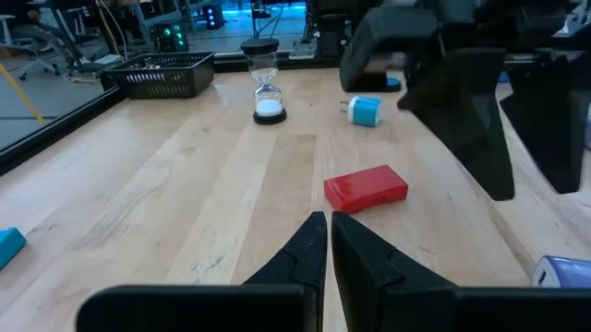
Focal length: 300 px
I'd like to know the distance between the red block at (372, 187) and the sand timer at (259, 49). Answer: 8.4 inches
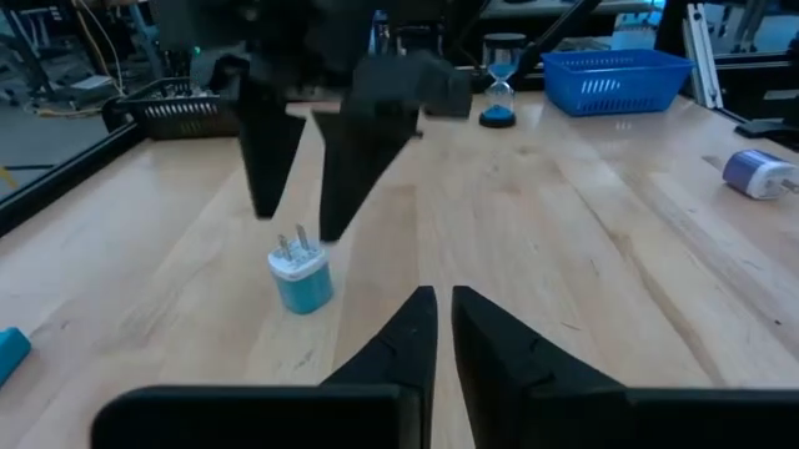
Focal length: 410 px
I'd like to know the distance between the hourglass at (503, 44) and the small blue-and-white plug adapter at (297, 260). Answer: 13.8 inches
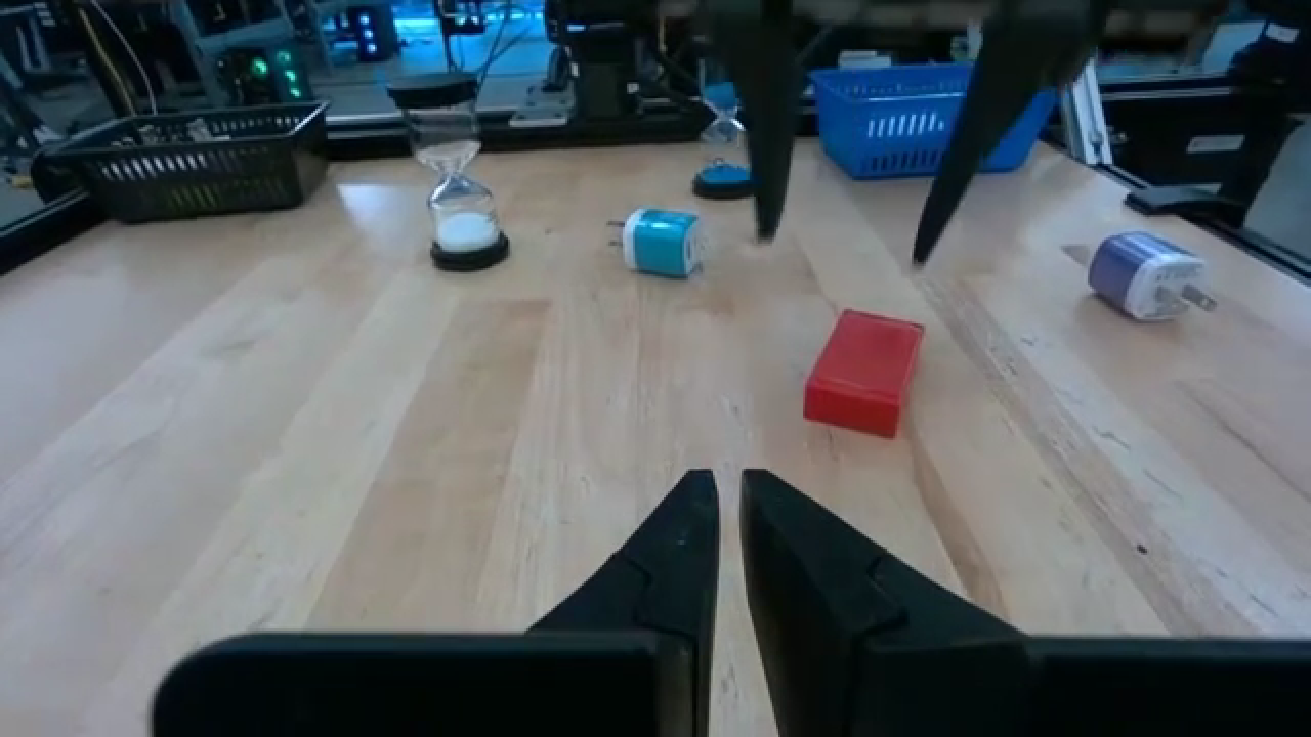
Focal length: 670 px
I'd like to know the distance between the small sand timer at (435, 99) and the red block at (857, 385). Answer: 10.0 inches
